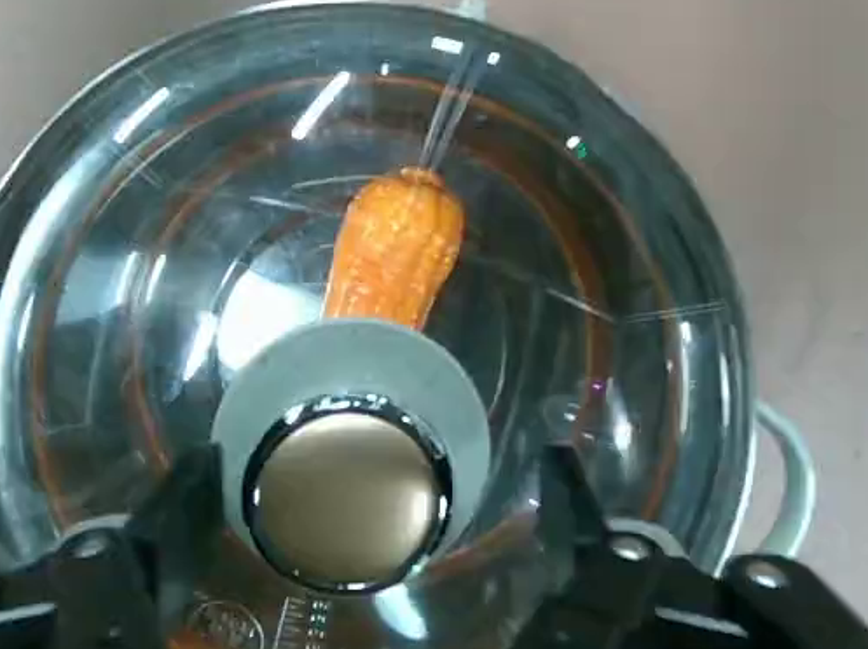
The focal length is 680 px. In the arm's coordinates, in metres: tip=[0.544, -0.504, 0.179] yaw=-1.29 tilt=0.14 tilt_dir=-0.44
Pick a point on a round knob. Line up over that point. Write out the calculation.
Round knob: at (344, 494)
Going straight down, the gripper lands at: (384, 469)
Error right in the image: about -0.009 m
Error up in the image: about 0.001 m
Image right, in the arm's axes = (cos(yaw), sin(yaw)) = (cos(-1.29), sin(-1.29)) = (0.277, -0.961)
Image up, in the arm's axes = (-sin(yaw), cos(yaw)) = (0.961, 0.277)
Move = error right * image right + error up * image up = -0.009 * (0.277, -0.961) + 0.001 * (0.961, 0.277) = (-0.002, 0.009) m
Target = tip + move = (0.544, -0.504) + (-0.002, 0.009) = (0.542, -0.495) m
Length of the move = sqrt((-0.002)^2 + 0.009^2) = 0.009 m
Lined up to begin with (within 0.02 m)? 0.009 < 0.02, so yes
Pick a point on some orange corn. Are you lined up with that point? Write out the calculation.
Orange corn: at (392, 250)
Going straight down, the gripper lands at: (384, 469)
Error right in the image: about 0.005 m
Error up in the image: about 0.049 m
Image right, in the arm's axes = (cos(yaw), sin(yaw)) = (cos(-1.29), sin(-1.29)) = (0.277, -0.961)
Image up, in the arm's axes = (-sin(yaw), cos(yaw)) = (0.961, 0.277)
Move = error right * image right + error up * image up = 0.005 * (0.277, -0.961) + 0.049 * (0.961, 0.277) = (0.048, 0.009) m
Target = tip + move = (0.544, -0.504) + (0.048, 0.009) = (0.592, -0.495) m
Length of the move = sqrt(0.048^2 + 0.009^2) = 0.049 m
Lined up (within 0.02 m)? 0.049 >= 0.02, so no
